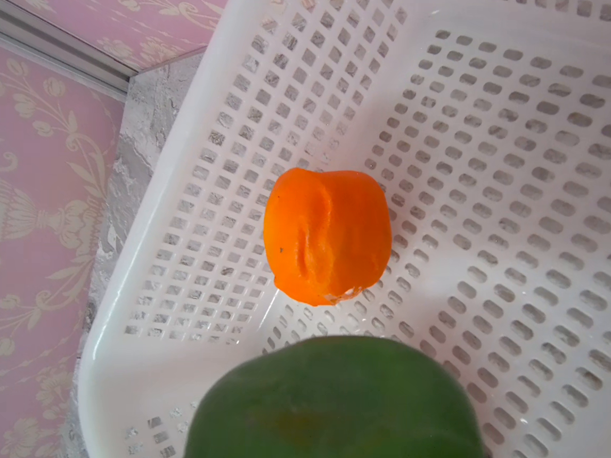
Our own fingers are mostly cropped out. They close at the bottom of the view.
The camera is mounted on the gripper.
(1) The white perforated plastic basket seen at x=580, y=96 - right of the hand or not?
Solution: Yes.
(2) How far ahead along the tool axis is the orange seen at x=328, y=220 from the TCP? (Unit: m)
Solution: 0.099 m.
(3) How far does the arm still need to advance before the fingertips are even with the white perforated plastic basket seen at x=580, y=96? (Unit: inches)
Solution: 5.1 in.
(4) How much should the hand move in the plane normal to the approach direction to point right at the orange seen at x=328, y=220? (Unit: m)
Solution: 0.002 m to the left and 0.022 m up.
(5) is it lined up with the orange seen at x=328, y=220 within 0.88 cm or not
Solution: No.
